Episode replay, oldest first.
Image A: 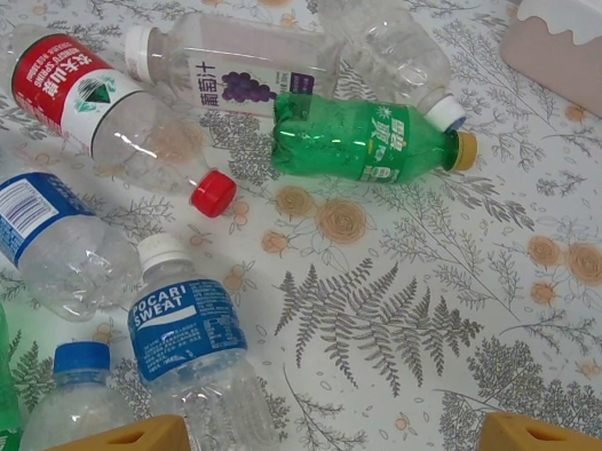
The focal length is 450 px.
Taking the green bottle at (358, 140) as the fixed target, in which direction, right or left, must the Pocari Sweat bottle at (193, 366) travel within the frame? right
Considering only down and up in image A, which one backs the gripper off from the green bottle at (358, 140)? down
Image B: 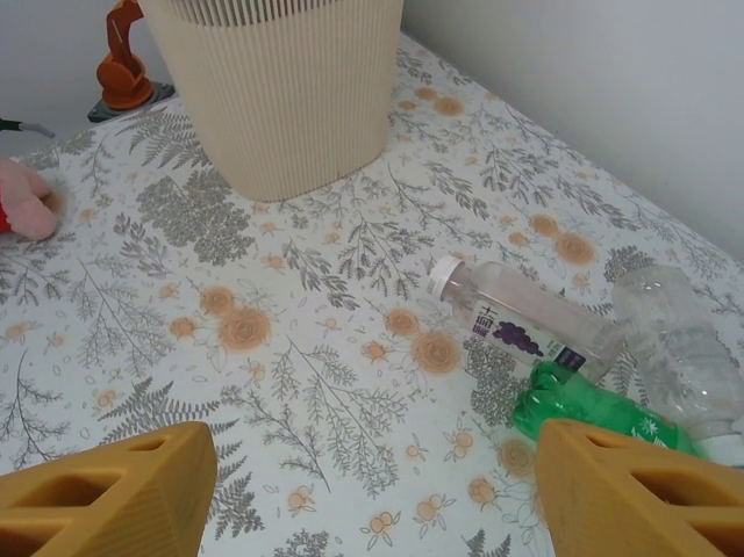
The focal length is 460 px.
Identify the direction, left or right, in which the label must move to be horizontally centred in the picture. left
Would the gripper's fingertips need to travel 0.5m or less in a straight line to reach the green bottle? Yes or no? yes
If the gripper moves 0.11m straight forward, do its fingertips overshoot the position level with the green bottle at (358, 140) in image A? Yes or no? no
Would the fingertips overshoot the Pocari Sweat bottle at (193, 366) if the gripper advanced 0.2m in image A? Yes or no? yes
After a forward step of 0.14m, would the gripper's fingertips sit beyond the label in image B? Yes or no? no
